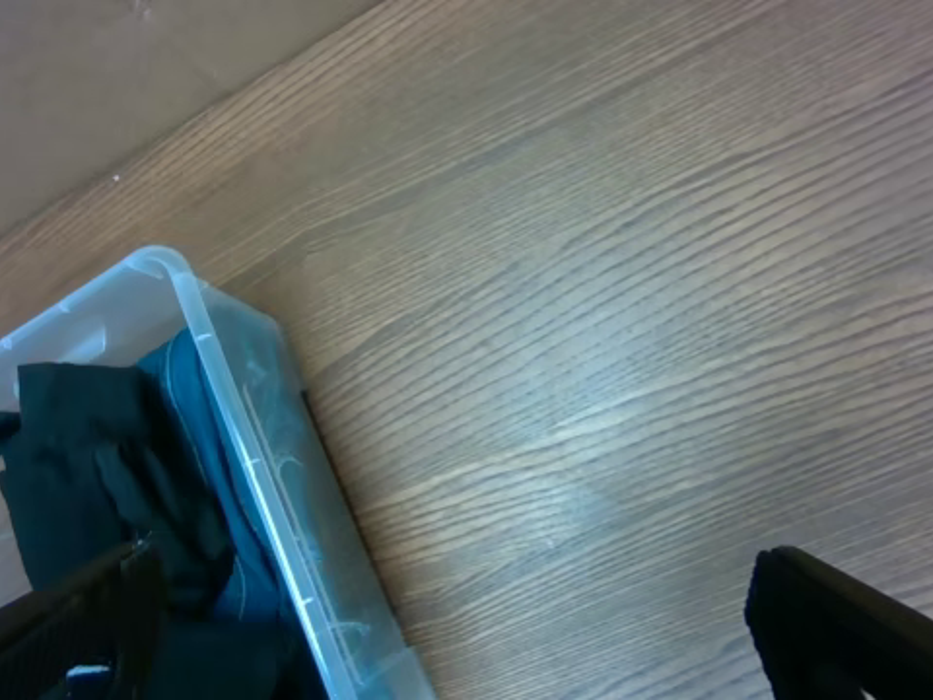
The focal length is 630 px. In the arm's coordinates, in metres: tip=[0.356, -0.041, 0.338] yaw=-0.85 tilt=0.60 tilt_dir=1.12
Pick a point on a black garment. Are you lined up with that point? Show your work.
Black garment: pixel (102, 487)
Going straight down, the gripper lands at: (589, 459)
Offset right in the image ≈ -0.298 m
Offset up in the image ≈ -0.019 m
Image right, in the arm's axes = (cos(yaw), sin(yaw)) = (cos(-0.85), sin(-0.85)) = (0.660, -0.751)
Image up, in the arm's axes = (-sin(yaw), cos(yaw)) = (0.751, 0.660)
Move = offset right * image right + offset up * image up = -0.298 * (0.660, -0.751) + (-0.019) * (0.751, 0.660) = (-0.211, 0.211) m
New position = tip + move = (0.356, -0.041) + (-0.211, 0.211) = (0.145, 0.170) m
Length of the move = sqrt((-0.211)^2 + 0.211^2) = 0.298 m
Lined up (within 0.02 m)? 0.298 >= 0.02, so no
